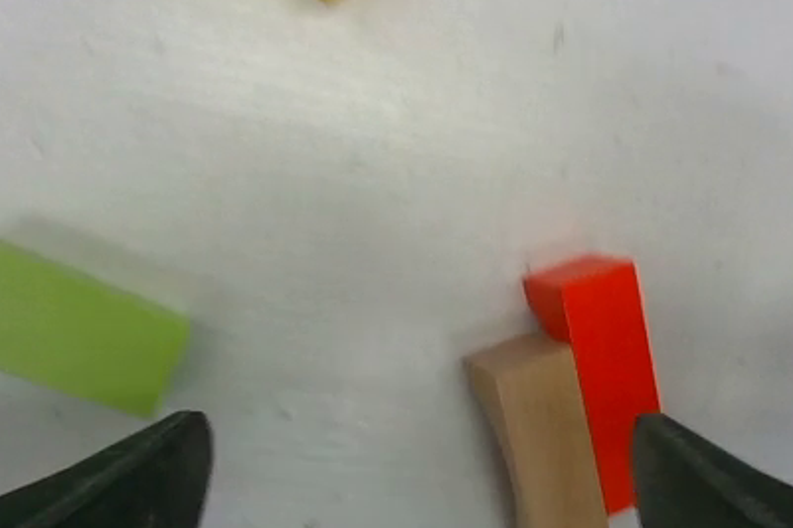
**Question:** For the green wooden block located at (x=22, y=315), the stationary target, which direction must the red block located at (x=586, y=299) be moved horizontally in the image?
**Answer:** left

**Question:** Does moving the gripper forward 1.8 centimeters result in the fingertips stopping short of the green wooden block located at (x=22, y=315)?
**Answer:** Yes.

